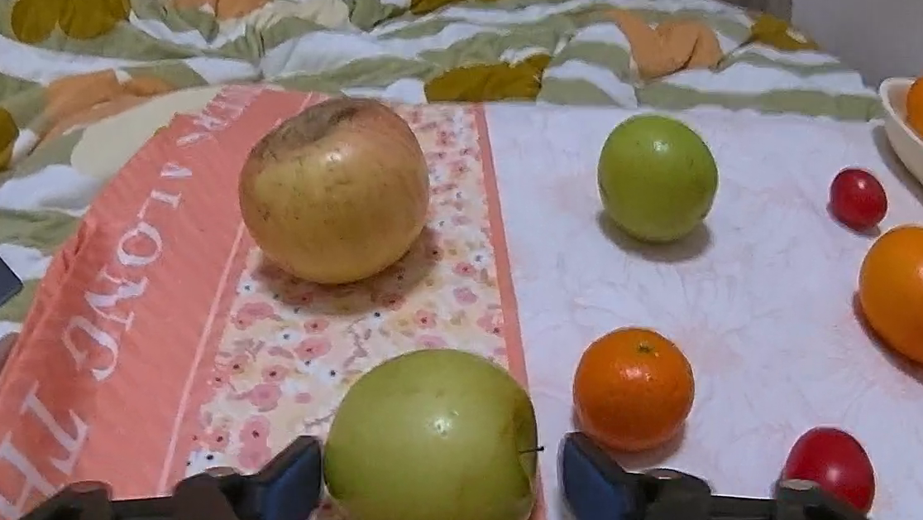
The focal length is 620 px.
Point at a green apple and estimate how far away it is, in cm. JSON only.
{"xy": [432, 442], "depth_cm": 12.8}
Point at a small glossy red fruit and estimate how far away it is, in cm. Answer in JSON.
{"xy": [826, 457], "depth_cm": 15.1}
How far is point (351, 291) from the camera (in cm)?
23.7
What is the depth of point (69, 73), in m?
0.79
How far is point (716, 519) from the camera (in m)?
0.10
